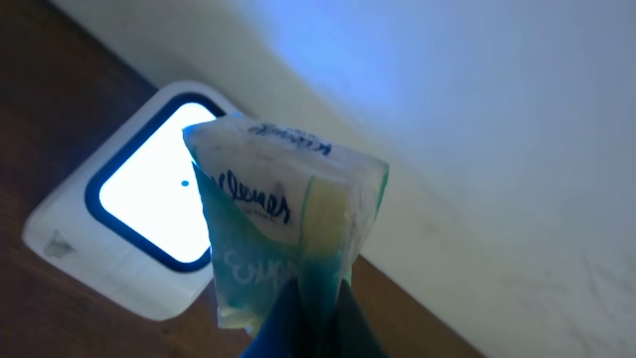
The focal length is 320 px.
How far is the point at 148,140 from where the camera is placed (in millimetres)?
179

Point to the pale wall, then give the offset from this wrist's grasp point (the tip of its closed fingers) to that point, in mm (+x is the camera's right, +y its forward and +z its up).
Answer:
[477, 119], offset (92, 87, 68)

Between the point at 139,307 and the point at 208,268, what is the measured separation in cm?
5.3

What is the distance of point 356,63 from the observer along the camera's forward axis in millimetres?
185

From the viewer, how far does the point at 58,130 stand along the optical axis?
220 mm

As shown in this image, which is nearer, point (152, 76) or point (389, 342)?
point (152, 76)

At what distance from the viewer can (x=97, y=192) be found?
16.6 centimetres

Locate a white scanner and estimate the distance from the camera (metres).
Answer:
[139, 224], 0.173 metres

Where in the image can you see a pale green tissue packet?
[283,224]

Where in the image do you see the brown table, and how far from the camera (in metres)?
[40, 129], 0.215 metres

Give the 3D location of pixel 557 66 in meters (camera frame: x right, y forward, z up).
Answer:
(0.112, 0.147, 0.051)

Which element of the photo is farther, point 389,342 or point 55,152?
point 389,342

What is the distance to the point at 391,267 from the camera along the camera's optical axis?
35.1cm

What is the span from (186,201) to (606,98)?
0.219 meters

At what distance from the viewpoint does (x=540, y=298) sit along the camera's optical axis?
0.289 meters

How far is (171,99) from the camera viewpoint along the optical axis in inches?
7.28

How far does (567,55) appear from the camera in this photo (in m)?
0.142

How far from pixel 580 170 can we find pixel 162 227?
0.777 feet

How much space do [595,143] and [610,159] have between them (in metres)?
0.014

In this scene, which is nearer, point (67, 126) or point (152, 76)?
point (67, 126)

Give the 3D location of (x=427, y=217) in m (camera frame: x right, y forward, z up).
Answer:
(0.092, 0.264, -0.032)
